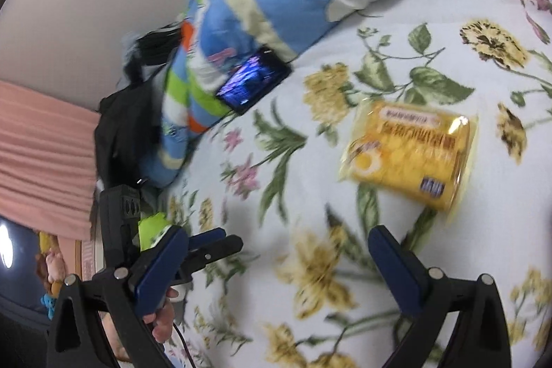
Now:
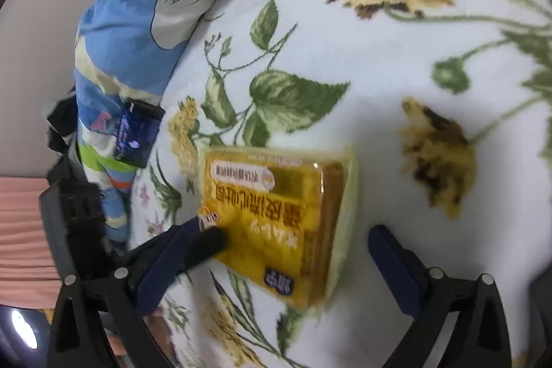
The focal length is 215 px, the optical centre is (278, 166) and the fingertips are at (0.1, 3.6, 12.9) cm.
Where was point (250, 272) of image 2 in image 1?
[407, 183]
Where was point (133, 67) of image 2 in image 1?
[294, 20]
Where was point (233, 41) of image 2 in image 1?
[392, 38]
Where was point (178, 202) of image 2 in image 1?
[300, 143]
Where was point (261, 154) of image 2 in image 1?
[428, 109]
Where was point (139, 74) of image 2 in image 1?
[293, 28]
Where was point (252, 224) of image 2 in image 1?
[417, 148]
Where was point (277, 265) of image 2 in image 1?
[433, 174]
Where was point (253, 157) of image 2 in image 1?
[422, 109]
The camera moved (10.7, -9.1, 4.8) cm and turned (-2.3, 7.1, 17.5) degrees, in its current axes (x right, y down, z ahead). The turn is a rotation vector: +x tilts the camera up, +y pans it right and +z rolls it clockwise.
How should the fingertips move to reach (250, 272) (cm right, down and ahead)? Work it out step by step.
Same point in image 1: (407, 183)
Lens distortion: too large to triangulate
Depth by eye ≈ 12.6 cm
Right of the camera ≈ -1.8 cm
Down from the camera ≈ 6.9 cm
Offset = (right, down, depth) − fingertips = (-1.8, 6.9, 12.6) − (0.1, 3.6, 12.9) = (-1.9, 3.3, -0.3) cm
Between the fingers? no
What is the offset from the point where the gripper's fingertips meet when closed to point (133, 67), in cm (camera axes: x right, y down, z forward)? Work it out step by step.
Same point in image 1: (294, 20)
Lens distortion: too large to triangulate
Depth by eye ≈ 20.5 cm
Right of the camera ≈ -18.6 cm
Down from the camera ≈ -12.6 cm
Offset = (right, down, depth) − fingertips = (-18.6, -12.6, 20.5) − (0.1, 3.6, 12.9) = (-18.7, -16.2, 7.6) cm
Between the fingers? no
